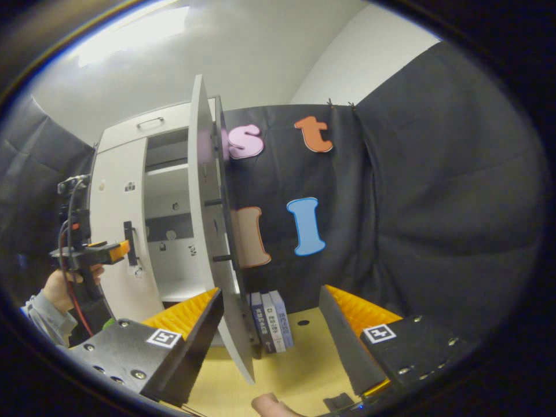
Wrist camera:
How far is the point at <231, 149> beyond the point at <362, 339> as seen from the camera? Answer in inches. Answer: About 33.1 inches
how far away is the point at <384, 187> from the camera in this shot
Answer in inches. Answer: About 33.1 inches
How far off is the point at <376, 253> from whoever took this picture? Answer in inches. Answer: About 35.0 inches
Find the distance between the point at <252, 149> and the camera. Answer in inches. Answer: About 36.0 inches
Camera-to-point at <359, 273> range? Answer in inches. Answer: About 35.1 inches
